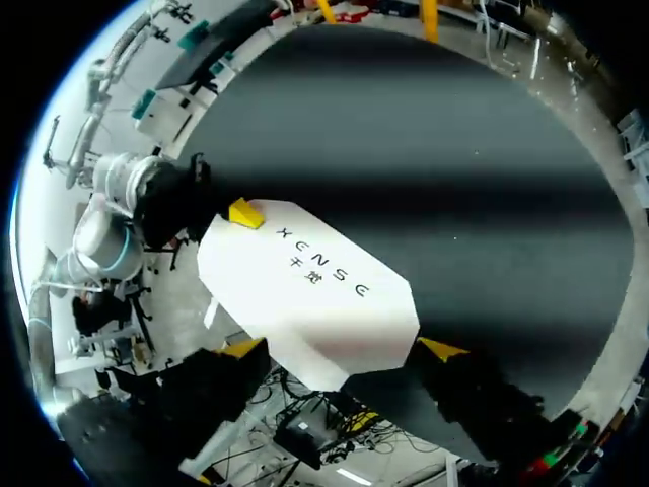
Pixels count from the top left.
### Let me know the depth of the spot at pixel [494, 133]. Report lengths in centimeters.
23.4

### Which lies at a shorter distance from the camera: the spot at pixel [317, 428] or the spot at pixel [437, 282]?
spot at pixel [437, 282]

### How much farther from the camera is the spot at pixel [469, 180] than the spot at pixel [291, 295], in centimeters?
6.9

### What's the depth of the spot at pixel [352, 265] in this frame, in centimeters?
25.1

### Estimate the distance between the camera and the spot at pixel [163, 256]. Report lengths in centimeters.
166.2

